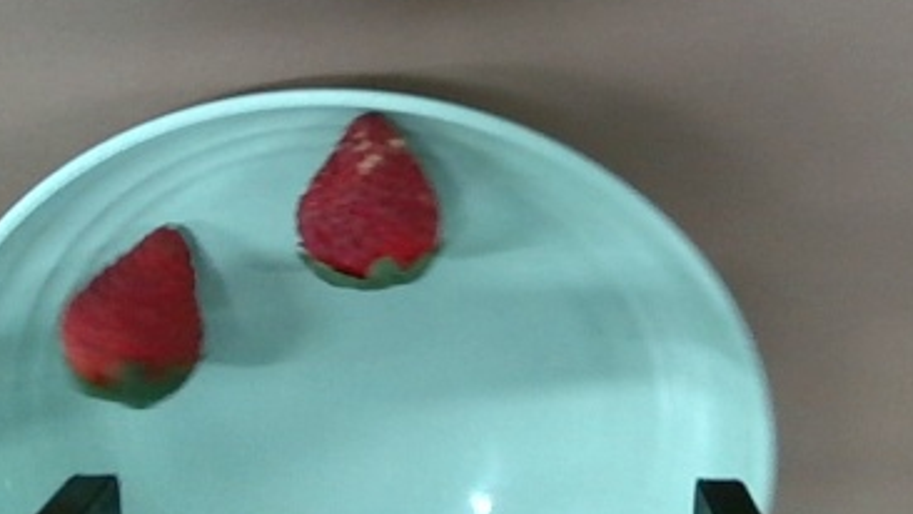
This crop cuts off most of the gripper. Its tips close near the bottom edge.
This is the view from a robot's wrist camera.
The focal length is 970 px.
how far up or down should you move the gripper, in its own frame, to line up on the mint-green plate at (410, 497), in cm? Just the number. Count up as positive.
-4.1
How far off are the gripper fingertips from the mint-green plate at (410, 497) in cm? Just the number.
9.5
